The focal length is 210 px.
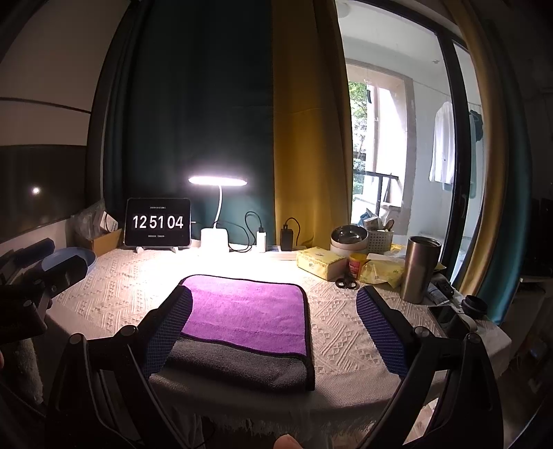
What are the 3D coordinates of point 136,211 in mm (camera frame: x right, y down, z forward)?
(-497, -50, 650)

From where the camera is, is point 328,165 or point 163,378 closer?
point 163,378

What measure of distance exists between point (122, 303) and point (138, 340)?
0.417 metres

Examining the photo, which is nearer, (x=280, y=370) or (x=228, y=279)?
(x=280, y=370)

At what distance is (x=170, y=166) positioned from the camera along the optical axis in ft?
2.313

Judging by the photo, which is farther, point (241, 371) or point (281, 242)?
point (281, 242)

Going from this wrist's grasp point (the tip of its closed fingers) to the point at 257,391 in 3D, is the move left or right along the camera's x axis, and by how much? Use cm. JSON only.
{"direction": "left", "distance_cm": 2.4}

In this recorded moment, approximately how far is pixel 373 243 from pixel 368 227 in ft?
0.182

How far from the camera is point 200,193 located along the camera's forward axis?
0.742 metres

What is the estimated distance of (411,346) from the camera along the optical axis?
0.060 m

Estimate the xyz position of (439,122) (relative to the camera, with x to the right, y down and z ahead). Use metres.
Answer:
(1.554, -0.967, 1.372)

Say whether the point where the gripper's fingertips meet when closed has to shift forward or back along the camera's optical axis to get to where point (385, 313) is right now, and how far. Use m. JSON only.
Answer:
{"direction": "back", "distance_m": 0.047}

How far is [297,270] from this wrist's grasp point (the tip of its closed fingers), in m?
0.500

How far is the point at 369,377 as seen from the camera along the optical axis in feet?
0.763

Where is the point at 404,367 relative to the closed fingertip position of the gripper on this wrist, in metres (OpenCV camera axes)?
(0.049, 0.018, -0.072)

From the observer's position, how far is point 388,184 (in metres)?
2.350

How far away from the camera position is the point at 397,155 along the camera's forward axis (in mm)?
2137

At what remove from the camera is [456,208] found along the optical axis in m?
0.817

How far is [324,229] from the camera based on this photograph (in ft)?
2.369

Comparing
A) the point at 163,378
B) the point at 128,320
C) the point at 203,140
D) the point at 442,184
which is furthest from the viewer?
the point at 442,184

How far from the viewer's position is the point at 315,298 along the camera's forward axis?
46.8 cm

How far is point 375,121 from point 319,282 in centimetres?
253.5

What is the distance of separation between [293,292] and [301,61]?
723 mm

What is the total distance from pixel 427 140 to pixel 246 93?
228.3 centimetres

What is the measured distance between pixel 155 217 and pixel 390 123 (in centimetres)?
268.2

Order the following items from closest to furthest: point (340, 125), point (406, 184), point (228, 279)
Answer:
point (228, 279), point (340, 125), point (406, 184)

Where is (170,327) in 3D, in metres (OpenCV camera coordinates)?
(-0.048, 0.047, 0.082)
